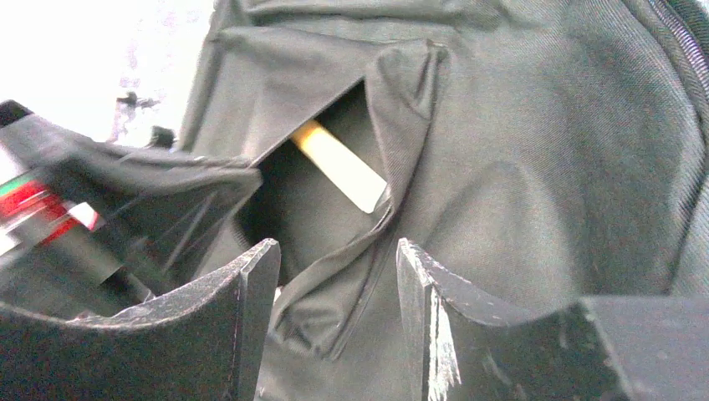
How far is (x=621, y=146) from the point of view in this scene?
0.558 ft

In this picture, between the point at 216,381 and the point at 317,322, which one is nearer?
the point at 216,381

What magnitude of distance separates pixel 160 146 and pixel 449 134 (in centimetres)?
32.0

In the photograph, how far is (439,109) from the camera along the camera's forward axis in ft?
0.823

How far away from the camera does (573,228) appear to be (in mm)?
206

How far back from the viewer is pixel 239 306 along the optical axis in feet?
0.316

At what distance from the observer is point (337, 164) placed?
0.858 feet

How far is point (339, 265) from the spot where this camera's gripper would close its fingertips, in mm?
85

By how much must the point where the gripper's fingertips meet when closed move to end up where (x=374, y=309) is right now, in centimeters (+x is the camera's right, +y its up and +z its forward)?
(2.1, -5.0, 8.4)

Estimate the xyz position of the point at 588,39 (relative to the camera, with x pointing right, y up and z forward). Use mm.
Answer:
(122, 86, 188)

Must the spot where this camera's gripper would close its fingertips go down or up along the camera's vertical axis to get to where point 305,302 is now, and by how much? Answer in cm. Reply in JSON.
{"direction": "down", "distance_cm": 4.7}

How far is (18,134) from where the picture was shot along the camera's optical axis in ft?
0.338

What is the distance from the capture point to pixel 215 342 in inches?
3.13

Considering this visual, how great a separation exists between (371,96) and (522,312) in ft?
0.590

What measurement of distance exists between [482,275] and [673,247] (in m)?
0.098

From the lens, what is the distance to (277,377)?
0.784ft

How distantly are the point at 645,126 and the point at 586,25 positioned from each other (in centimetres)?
7.0

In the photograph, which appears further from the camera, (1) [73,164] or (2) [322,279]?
(2) [322,279]

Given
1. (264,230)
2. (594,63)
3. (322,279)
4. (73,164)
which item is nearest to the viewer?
(73,164)

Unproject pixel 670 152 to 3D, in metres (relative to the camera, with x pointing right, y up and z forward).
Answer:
(0.124, 0.020, 0.141)

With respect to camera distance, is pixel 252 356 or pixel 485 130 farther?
pixel 485 130

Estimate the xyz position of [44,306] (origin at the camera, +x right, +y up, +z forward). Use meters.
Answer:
(-0.096, -0.032, 0.111)

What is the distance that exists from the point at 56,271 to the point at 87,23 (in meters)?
0.526

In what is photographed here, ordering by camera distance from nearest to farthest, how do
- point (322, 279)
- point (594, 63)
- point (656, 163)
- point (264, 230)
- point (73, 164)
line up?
point (73, 164) → point (656, 163) → point (594, 63) → point (322, 279) → point (264, 230)

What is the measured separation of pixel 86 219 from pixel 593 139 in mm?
228

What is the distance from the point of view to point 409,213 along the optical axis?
0.809ft

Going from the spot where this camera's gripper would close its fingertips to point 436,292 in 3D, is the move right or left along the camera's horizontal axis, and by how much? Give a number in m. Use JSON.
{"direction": "right", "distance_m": 0.027}
